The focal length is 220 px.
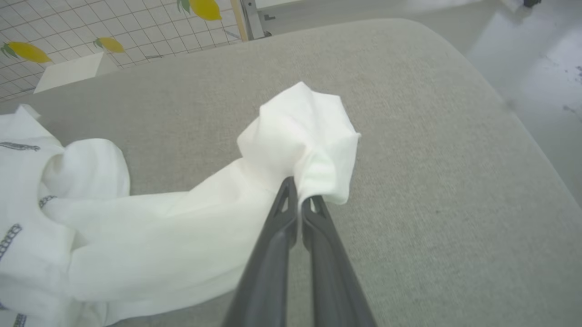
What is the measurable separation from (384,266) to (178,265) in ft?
0.483

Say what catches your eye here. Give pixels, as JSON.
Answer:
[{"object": "crumpled cuff", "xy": [305, 132]}]

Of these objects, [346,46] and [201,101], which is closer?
[201,101]

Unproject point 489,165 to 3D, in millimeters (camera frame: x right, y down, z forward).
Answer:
(185, 2, 205)

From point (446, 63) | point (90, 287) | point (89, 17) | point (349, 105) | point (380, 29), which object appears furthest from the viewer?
point (89, 17)

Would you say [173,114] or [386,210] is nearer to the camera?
[386,210]

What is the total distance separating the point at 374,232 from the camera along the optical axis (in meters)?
0.178

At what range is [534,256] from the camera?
167 millimetres

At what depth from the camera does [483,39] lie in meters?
0.749

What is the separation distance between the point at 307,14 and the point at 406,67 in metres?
0.761

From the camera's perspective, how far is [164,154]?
218 mm

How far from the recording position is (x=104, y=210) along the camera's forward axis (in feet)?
0.540

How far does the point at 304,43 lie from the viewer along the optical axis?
0.977ft

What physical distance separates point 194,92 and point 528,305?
357mm

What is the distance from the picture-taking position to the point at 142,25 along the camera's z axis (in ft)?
2.091

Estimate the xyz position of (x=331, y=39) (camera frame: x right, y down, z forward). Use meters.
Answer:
(0.054, -0.167, 0.300)

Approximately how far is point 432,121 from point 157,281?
27.7 centimetres

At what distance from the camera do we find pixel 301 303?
15.7cm
